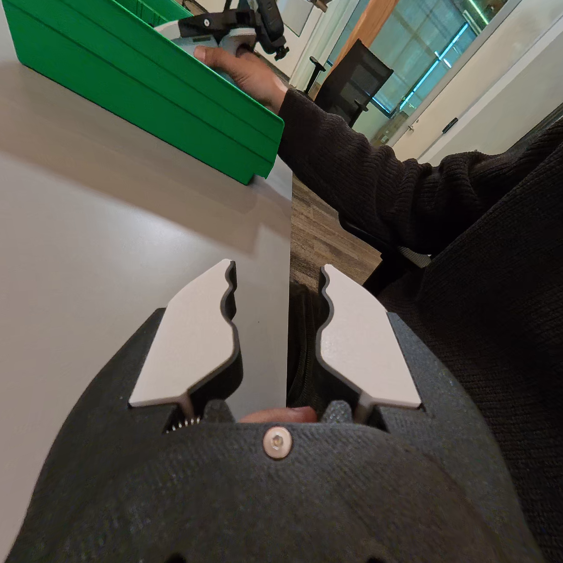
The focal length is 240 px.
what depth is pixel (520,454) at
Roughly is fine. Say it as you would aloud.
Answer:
seventeen centimetres
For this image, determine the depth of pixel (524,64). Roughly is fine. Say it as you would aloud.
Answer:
two hundred one centimetres
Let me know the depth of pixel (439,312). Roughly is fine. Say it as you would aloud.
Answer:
twenty-six centimetres
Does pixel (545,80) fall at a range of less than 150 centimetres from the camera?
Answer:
nope
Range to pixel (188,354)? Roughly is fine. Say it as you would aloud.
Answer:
seven centimetres
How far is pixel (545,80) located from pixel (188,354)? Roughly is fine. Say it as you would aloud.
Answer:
three hundred forty-nine centimetres
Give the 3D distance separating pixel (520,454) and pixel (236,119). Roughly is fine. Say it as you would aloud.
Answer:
forty-one centimetres
